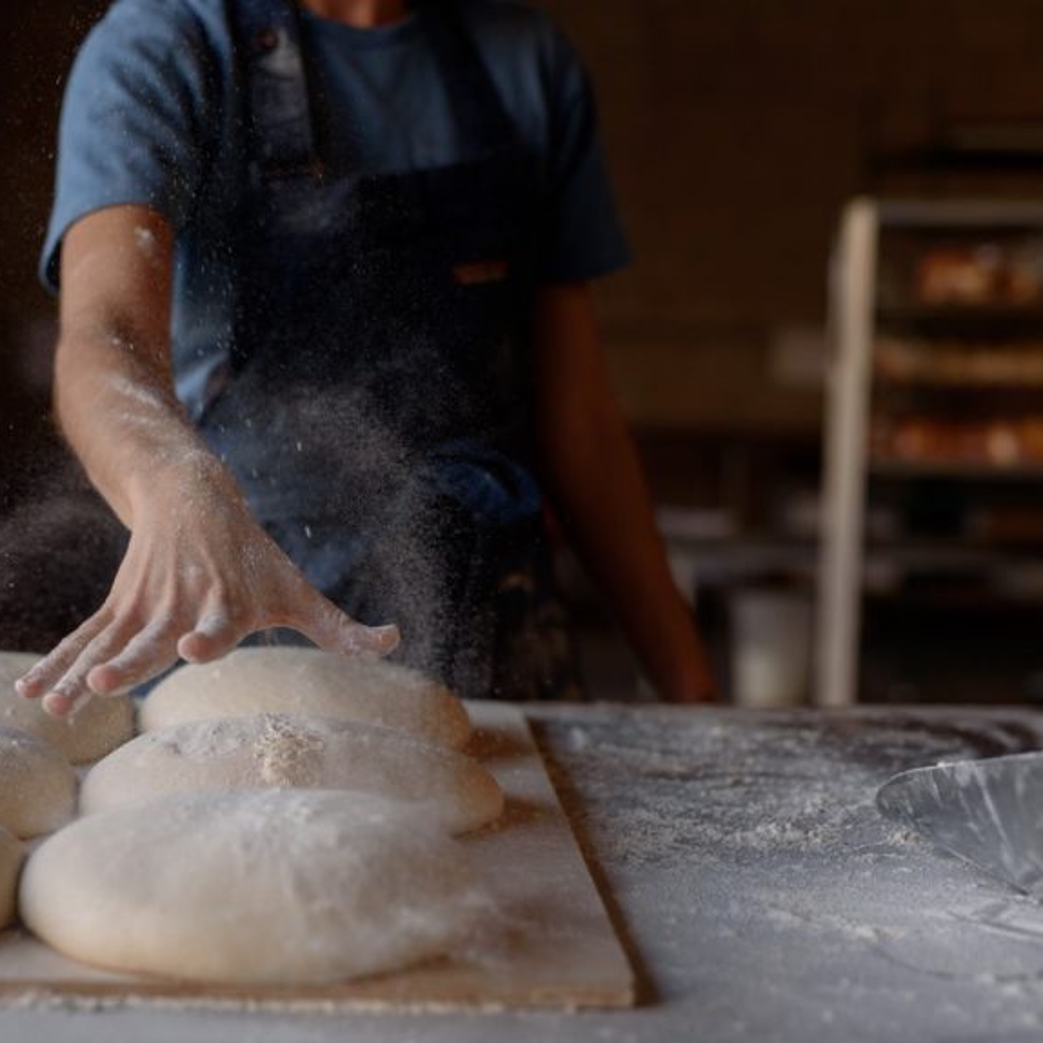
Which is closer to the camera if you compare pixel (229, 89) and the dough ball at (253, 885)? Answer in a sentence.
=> The nearer one is the dough ball at (253, 885).
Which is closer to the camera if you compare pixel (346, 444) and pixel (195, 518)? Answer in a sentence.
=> The nearer one is pixel (195, 518).
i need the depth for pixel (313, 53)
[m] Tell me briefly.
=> Looks like 1.87 meters.
